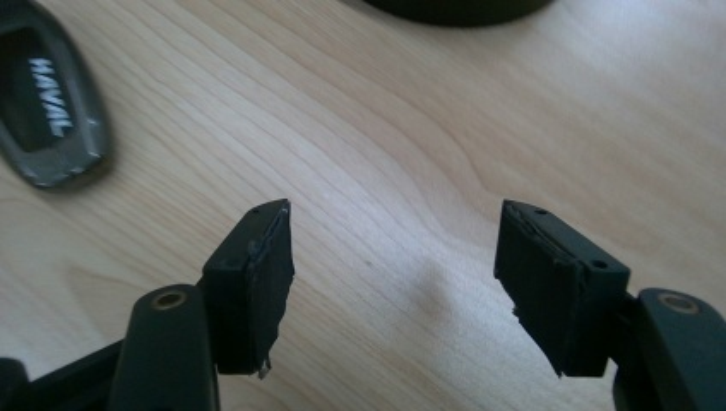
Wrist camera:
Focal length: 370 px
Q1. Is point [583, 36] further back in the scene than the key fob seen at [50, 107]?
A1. Yes.

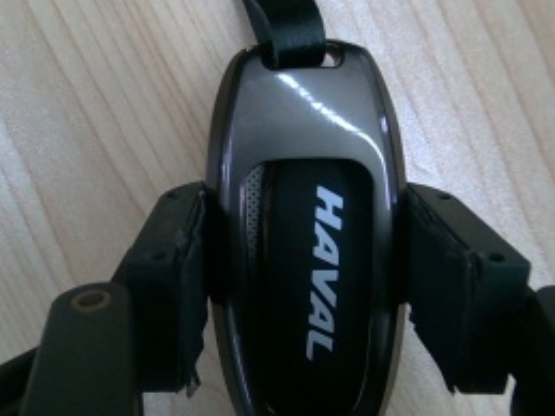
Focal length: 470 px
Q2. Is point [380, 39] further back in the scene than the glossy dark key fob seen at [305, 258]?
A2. Yes.

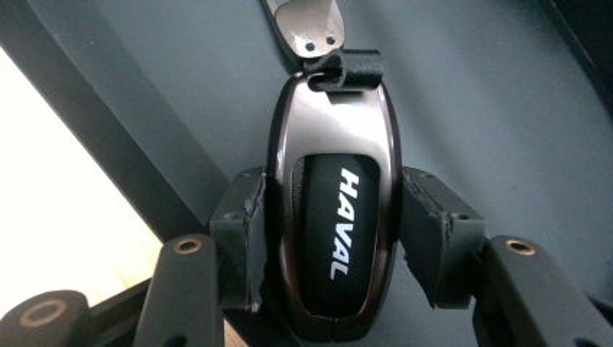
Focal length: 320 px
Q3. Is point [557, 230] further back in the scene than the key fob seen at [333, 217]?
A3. Yes.

